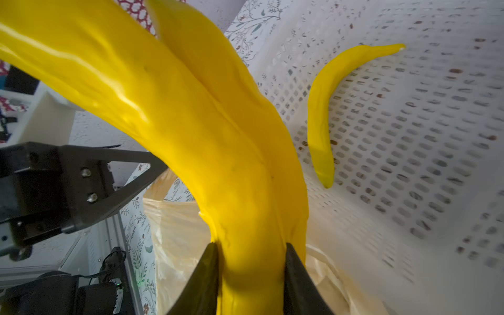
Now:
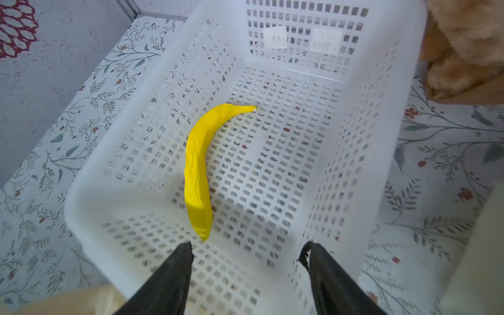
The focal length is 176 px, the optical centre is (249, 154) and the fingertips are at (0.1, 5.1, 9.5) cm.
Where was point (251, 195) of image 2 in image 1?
[389, 151]
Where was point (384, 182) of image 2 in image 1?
out of view
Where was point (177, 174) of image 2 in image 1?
[294, 124]
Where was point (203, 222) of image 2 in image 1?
[327, 168]
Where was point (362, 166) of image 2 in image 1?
out of view
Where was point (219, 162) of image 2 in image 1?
[343, 114]
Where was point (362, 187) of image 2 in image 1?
out of view
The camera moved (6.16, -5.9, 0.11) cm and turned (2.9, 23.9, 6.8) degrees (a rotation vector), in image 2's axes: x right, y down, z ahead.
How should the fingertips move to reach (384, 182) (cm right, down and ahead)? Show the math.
Same point in image 1: out of view, so can't triangulate
Depth by eye ≈ 12.8 cm
Right of the camera = (x - centre x) · depth / focal length = (384 - 249) · 12.8 / 176 = 9.8 cm
Down from the camera = (y - centre y) · depth / focal length = (182 - 154) · 12.8 / 176 = 2.0 cm
From the fingertips = (right, down, depth) - fingertips = (9.8, 2.0, 12.8) - (0.1, 5.1, 9.5) = (9.7, -3.1, 3.3) cm
Between the fingers? no
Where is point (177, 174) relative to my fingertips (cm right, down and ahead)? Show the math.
Same point in image 1: (294, 124)
Lens distortion: small, but non-square pixels can throw off triangulation
Depth by eye ≈ 27.9 cm
Right of the camera ≈ -11.4 cm
Down from the camera ≈ 3.0 cm
From the fingertips = (right, down, depth) - fingertips = (-11.4, 3.0, 27.9) - (0.1, 5.1, 9.5) = (-11.5, -2.1, 18.4) cm
Between the fingers? no
